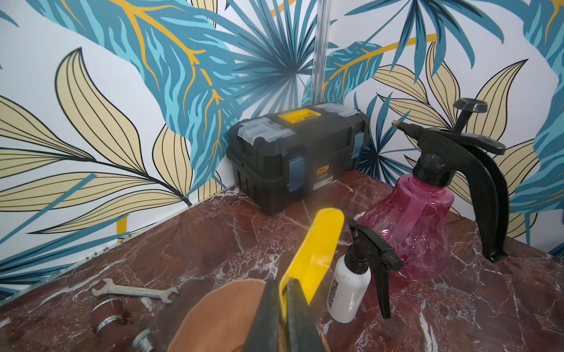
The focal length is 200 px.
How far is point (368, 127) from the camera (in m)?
0.62
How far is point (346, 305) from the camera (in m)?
0.30
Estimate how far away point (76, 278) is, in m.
0.36
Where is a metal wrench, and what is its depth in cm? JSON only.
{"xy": [134, 291], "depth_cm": 34.5}
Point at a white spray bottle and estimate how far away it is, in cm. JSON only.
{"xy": [351, 292], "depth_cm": 27.8}
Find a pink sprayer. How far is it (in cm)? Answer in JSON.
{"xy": [417, 228], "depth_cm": 32.3}
